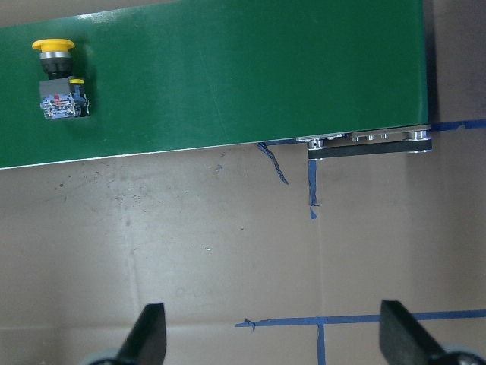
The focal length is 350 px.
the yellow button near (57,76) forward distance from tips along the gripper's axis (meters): 0.22
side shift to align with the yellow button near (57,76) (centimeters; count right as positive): -21
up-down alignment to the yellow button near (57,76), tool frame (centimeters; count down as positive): -14
